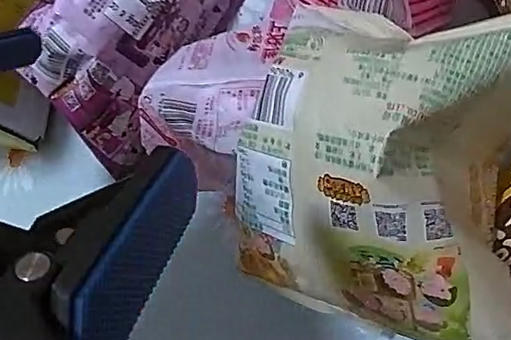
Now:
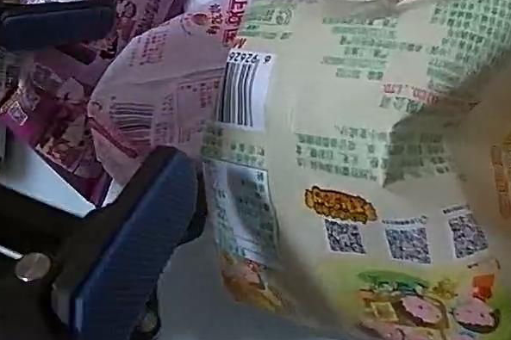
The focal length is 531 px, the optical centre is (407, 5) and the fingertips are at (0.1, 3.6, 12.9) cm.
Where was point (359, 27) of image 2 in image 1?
[374, 58]
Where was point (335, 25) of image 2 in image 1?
[356, 54]
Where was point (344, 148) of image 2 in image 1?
[352, 147]
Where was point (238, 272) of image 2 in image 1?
[253, 245]
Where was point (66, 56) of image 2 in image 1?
[123, 57]
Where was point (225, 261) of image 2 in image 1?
[244, 235]
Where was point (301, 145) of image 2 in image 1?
[319, 142]
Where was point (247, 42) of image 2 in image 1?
[286, 60]
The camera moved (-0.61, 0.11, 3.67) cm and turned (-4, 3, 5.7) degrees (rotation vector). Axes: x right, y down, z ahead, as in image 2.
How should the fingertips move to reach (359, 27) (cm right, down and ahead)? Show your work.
Same point in image 1: (374, 58)
Lens distortion: small
With the camera's turn undone = (374, 58) rotated by (4, -3, -5.7) degrees = (350, 25)
Parallax in x = 350 - 359 = -9 px, too small to triangulate
Estimated depth: about 11.9 cm
Right of the camera = (x - centre x) * depth / focal length = (359 - 407) * 11.9 / 531 = -1.1 cm
Down from the camera = (y - centre y) * depth / focal length = (27 - 5) * 11.9 / 531 = 0.5 cm
From the fingertips = (right, down, depth) - fingertips = (-1.1, 0.5, 11.9) - (0.1, 3.6, 12.9) = (-1.2, -3.1, -1.0) cm
Between the fingers? no
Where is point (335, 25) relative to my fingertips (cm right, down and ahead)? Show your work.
Same point in image 1: (356, 54)
Lens distortion: small
With the camera's turn undone = (356, 54) rotated by (4, -3, -5.7) degrees = (331, 23)
Parallax in x = 331 - 335 = -4 px, too small to triangulate
Estimated depth: about 12.2 cm
Right of the camera = (x - centre x) * depth / focal length = (335 - 407) * 12.2 / 531 = -1.7 cm
Down from the camera = (y - centre y) * depth / focal length = (25 - 5) * 12.2 / 531 = 0.5 cm
From the fingertips = (right, down, depth) - fingertips = (-1.7, 0.5, 12.2) - (0.1, 3.6, 12.9) = (-1.8, -3.1, -0.7) cm
Between the fingers? no
